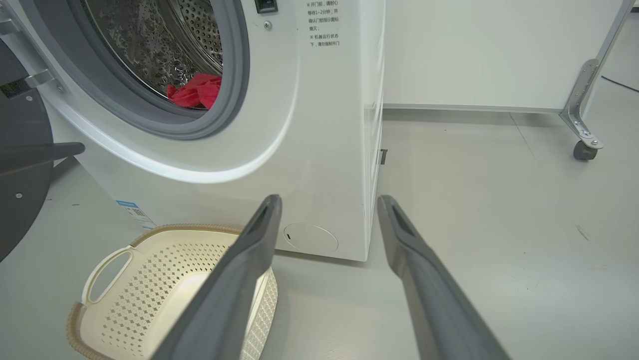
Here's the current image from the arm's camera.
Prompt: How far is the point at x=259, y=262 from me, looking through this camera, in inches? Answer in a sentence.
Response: Seen from the camera, the point at x=259, y=262 lies at a depth of 3.3 inches.

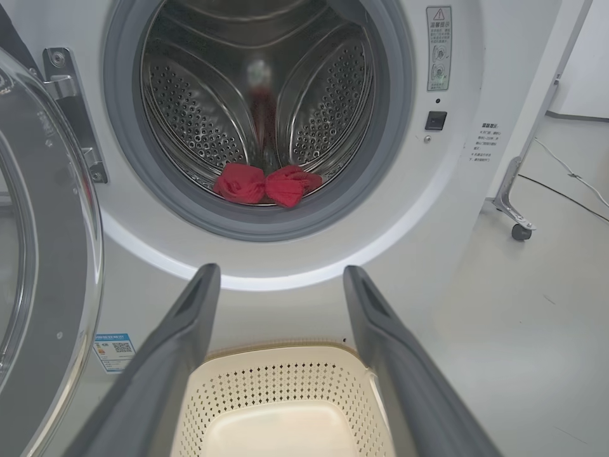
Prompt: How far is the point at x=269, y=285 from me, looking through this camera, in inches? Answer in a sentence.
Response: Seen from the camera, the point at x=269, y=285 lies at a depth of 17.2 inches.

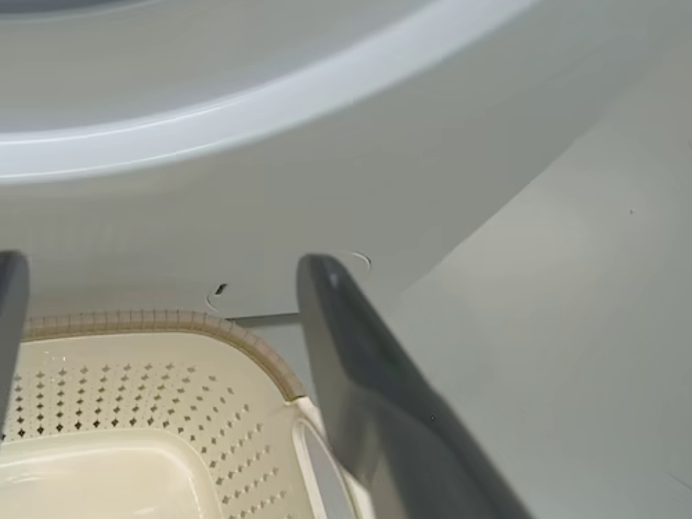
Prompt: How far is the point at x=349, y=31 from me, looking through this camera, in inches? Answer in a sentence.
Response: Seen from the camera, the point at x=349, y=31 lies at a depth of 10.0 inches.

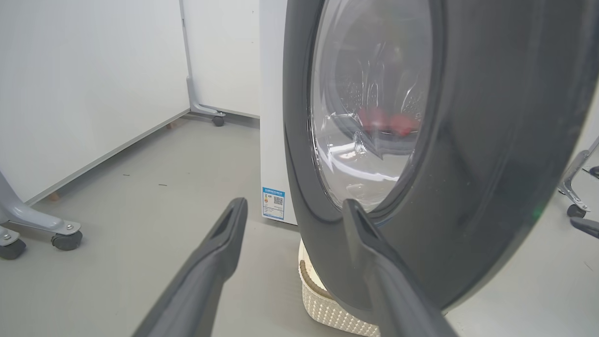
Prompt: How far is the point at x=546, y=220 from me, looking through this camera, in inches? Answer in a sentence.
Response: Seen from the camera, the point at x=546, y=220 lies at a depth of 33.2 inches.

